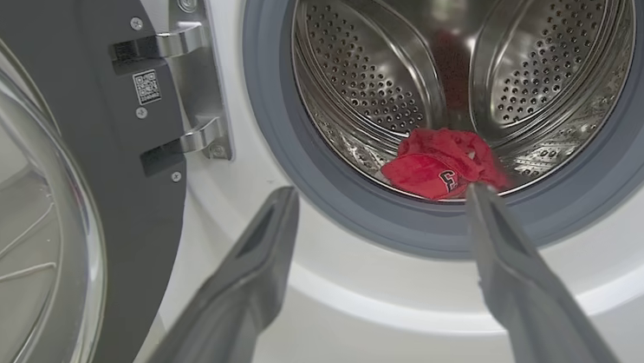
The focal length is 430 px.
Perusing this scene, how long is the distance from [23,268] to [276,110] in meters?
0.196

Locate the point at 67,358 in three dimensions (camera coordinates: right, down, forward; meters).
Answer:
(-0.127, 0.089, 0.236)

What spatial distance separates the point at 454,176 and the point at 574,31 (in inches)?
14.36

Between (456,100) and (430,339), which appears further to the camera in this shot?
(456,100)

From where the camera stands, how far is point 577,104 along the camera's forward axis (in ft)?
2.086

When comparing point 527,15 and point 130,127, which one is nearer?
point 130,127

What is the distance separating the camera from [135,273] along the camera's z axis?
1.106 feet

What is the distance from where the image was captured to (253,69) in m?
0.349

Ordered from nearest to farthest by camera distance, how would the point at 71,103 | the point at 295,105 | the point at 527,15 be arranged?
the point at 71,103 < the point at 295,105 < the point at 527,15

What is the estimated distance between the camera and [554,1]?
598mm

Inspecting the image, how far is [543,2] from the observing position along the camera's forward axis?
1.975 feet

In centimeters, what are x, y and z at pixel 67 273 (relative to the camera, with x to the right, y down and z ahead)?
(-13.8, 5.0, 25.6)

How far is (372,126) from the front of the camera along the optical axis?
0.761 m

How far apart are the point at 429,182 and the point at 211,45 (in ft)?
0.867

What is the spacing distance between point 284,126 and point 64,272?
0.183 meters

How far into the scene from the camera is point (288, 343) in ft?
1.588

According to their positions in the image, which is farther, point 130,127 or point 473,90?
point 473,90

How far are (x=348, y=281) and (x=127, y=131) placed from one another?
24.7 centimetres

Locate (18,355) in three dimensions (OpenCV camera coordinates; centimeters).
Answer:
(-18.3, 10.6, 28.7)

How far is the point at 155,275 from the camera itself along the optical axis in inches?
13.96

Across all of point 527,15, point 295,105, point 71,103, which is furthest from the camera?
point 527,15

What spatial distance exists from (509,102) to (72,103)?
623mm

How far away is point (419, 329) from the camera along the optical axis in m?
0.428
